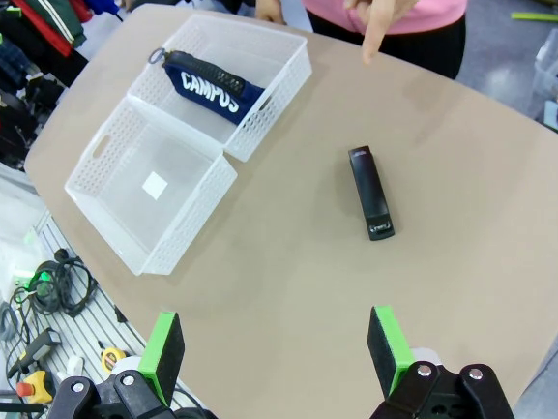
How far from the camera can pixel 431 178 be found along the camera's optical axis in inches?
17.12

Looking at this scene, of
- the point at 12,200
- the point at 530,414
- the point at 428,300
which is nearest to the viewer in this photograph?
the point at 428,300

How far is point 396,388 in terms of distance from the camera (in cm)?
8.6

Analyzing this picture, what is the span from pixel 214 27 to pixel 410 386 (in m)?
0.684

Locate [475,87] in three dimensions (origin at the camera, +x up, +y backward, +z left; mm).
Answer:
(567, -1391, -911)

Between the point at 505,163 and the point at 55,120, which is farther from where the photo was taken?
the point at 55,120

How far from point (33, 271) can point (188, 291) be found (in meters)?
0.625

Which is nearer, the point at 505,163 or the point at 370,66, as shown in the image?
the point at 505,163

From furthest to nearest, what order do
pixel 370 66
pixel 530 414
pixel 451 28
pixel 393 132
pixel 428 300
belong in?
pixel 530 414, pixel 451 28, pixel 370 66, pixel 393 132, pixel 428 300

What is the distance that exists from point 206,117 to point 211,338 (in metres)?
0.373

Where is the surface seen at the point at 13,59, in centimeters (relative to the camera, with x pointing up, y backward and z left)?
(78.1, -131.2, 135.2)

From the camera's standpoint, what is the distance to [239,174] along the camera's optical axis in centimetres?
54.0

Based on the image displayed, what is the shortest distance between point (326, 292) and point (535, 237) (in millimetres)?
283

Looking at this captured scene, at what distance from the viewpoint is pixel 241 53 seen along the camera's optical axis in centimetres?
62.8

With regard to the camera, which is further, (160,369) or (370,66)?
(370,66)

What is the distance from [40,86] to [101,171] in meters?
3.028

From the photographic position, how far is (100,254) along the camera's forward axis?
1.953ft

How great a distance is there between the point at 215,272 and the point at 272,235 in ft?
0.330

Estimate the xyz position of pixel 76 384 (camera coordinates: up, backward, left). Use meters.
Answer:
(-0.052, -0.083, 0.060)

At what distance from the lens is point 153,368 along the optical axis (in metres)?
0.098

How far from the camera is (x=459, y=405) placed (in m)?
0.085

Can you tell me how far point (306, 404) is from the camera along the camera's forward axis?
1.298ft

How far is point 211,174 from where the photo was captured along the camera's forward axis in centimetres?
47.8
